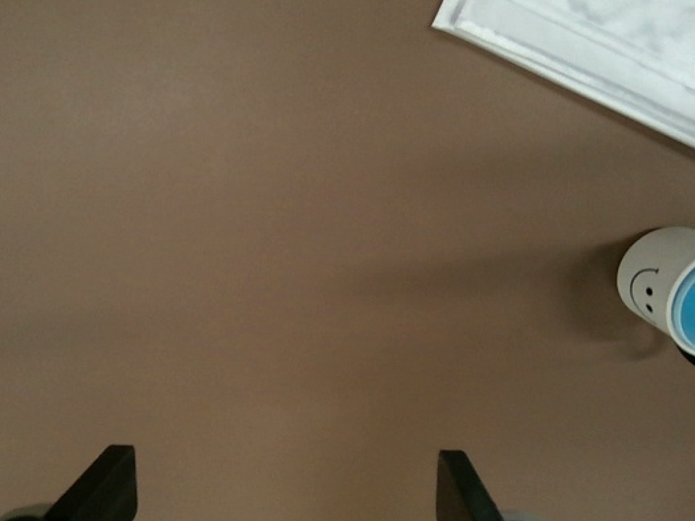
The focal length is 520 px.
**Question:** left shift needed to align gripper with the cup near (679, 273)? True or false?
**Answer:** false

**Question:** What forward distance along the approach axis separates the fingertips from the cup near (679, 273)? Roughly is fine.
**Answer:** About 23 centimeters.

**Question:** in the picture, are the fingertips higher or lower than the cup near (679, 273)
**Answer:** Lower.

